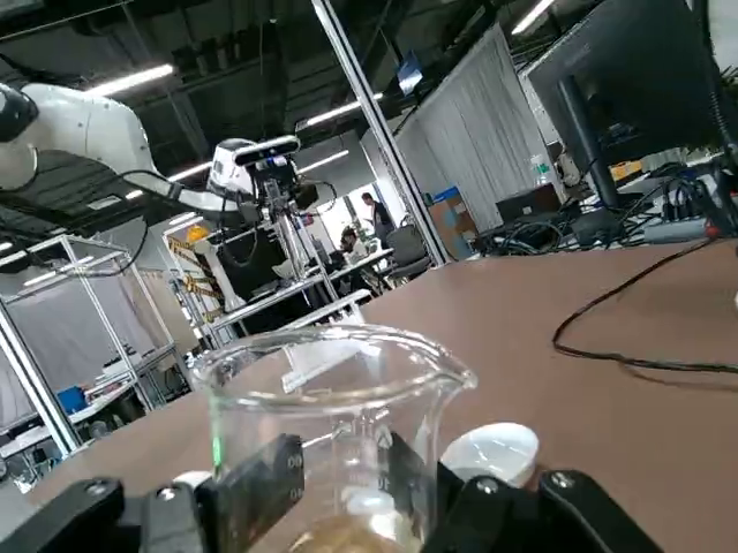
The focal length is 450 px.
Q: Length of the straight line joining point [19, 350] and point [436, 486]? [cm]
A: 136.9 centimetres
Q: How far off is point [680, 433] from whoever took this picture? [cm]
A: 26.9 centimetres
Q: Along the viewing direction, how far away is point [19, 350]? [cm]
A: 113.3 centimetres
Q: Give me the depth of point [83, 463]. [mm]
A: 958 millimetres
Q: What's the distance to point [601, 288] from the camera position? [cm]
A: 56.8 centimetres
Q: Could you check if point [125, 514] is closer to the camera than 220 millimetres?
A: Yes
